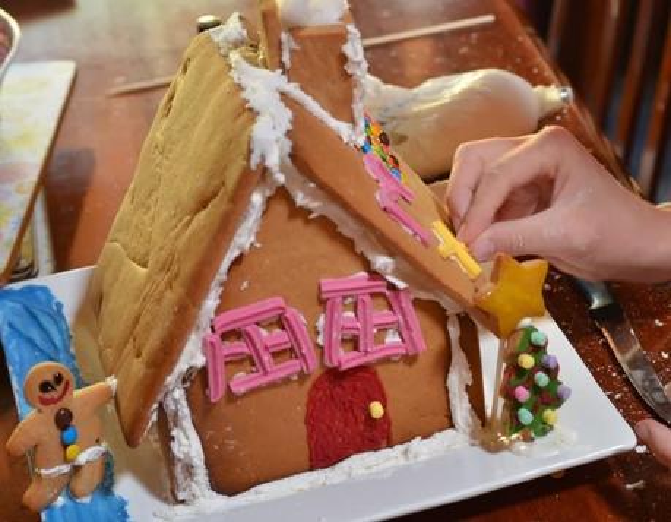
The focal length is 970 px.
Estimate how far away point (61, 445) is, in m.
0.696
